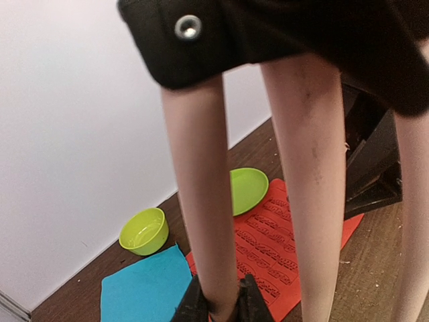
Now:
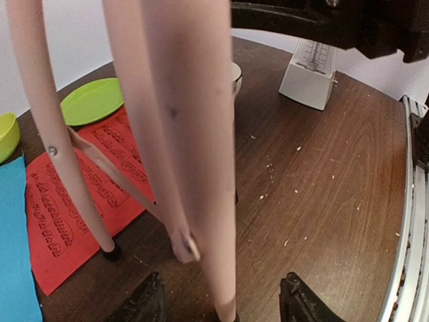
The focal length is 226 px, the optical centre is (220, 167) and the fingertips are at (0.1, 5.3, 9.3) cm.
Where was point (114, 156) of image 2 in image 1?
[274, 241]
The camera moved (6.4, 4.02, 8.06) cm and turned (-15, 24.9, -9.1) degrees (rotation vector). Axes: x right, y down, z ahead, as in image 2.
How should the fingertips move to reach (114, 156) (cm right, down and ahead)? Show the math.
Match in image 1: (274, 241)
Lens distortion: too large to triangulate
Estimated depth ≈ 29.0 cm
Right of the camera ≈ -14.7 cm
Down from the camera ≈ -1.5 cm
Offset = (right, down, depth) - fingertips = (-14.7, -1.5, 29.0) - (0.1, 5.3, 9.3) = (-14.8, -6.8, 19.7) cm
Between the fingers? no
